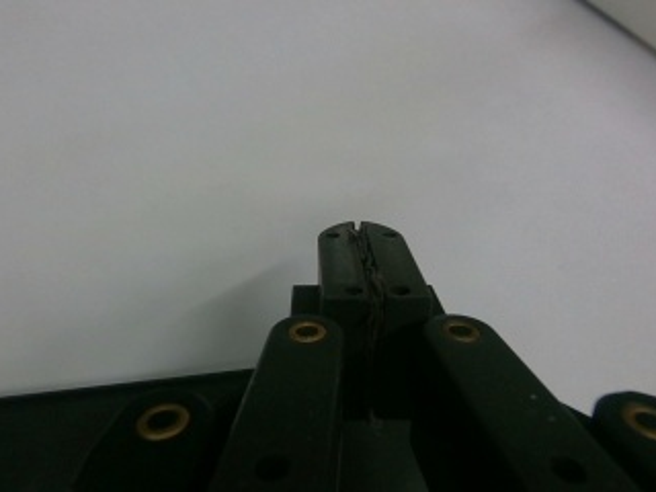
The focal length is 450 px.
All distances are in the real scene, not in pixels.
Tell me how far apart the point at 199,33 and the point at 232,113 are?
0.174ft

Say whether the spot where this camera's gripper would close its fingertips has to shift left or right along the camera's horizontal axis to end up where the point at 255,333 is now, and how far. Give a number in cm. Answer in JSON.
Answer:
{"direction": "left", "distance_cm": 2.8}

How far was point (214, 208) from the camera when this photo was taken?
5.90 inches

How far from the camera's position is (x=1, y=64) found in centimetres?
17.0

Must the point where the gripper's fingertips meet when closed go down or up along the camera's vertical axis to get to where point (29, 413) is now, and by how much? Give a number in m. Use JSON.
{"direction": "down", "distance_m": 0.025}

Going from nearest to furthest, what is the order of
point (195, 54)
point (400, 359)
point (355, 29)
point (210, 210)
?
point (400, 359)
point (210, 210)
point (195, 54)
point (355, 29)

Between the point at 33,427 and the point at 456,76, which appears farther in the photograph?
the point at 456,76

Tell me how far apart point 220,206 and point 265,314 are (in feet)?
0.140

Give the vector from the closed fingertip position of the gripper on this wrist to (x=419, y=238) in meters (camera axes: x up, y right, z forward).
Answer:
(0.010, 0.025, 0.043)

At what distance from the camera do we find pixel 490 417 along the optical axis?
5.6cm

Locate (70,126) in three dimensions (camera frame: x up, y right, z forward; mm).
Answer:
(44, -94, 159)

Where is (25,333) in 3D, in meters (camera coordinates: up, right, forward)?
(-0.024, -0.083, 0.119)

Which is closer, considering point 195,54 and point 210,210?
point 210,210

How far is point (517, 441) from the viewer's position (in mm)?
52

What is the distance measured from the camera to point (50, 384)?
0.114m

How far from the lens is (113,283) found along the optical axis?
0.131 meters

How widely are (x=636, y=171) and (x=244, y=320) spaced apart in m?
0.176

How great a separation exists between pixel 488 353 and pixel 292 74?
0.519 ft

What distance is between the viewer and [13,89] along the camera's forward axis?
164mm

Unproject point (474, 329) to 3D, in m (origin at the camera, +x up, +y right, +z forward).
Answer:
(-0.014, 0.024, 0.075)

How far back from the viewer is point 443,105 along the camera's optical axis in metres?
0.196

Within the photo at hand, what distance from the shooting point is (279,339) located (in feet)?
0.225

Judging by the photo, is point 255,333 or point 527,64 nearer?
point 255,333

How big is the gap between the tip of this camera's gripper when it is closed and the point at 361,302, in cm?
3.5

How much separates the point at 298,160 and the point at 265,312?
6.2cm

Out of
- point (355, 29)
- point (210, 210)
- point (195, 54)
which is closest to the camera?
point (210, 210)

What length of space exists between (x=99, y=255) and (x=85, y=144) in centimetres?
4.7
